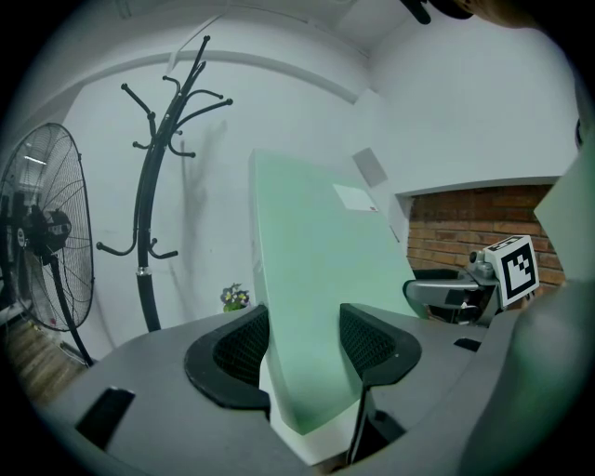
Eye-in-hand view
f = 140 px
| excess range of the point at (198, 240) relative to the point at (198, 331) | 46 cm |
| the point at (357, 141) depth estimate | 78 cm |
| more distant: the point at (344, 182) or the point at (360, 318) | the point at (344, 182) |
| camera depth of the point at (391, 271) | 14 cm |
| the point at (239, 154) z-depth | 55 cm |
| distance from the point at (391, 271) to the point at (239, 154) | 69 cm |
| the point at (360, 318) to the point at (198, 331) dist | 8 cm |
